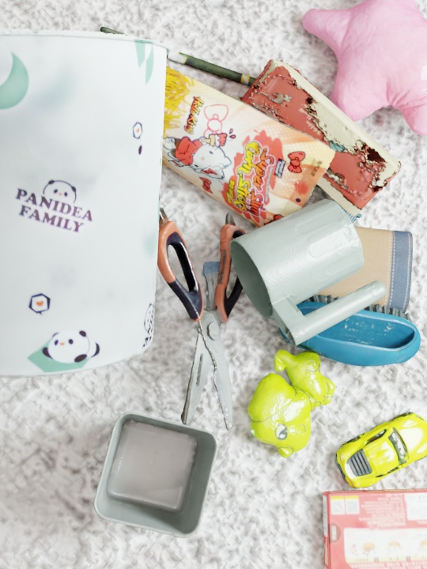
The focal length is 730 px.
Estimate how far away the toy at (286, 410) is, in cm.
72.2
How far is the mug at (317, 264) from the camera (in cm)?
68.3
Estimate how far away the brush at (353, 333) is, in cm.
71.5
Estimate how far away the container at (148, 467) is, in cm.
65.4
